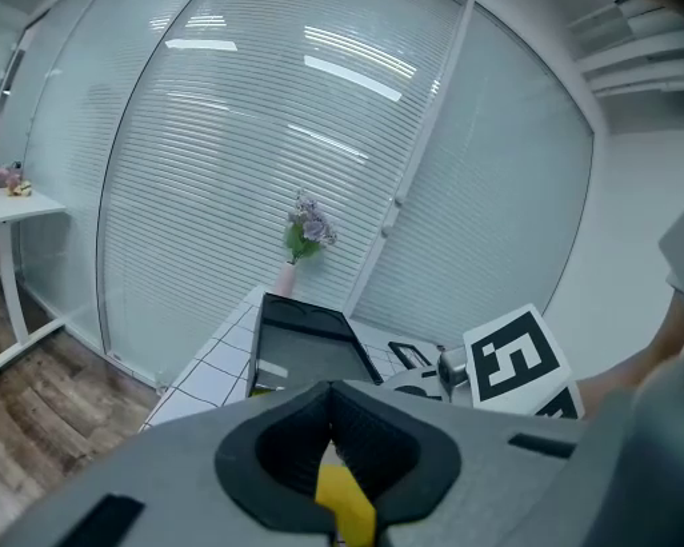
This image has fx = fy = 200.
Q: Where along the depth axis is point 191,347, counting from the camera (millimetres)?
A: 664 millimetres
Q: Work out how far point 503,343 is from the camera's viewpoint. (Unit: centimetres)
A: 11.6 centimetres
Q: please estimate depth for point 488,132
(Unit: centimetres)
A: 60.8 centimetres
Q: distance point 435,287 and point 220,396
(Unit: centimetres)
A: 74.3 centimetres
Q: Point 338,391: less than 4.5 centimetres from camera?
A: no
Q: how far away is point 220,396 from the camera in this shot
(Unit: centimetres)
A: 22.4 centimetres
